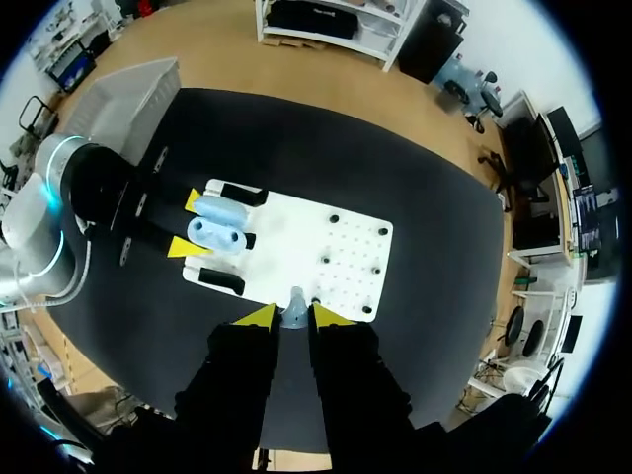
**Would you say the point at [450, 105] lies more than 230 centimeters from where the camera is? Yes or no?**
No

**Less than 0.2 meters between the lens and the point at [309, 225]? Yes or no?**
No

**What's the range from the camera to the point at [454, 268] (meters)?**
0.321 meters

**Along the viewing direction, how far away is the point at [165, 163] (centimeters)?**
29.4 centimeters

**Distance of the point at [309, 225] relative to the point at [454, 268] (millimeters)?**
295 millimeters

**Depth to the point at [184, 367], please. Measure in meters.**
0.248 meters

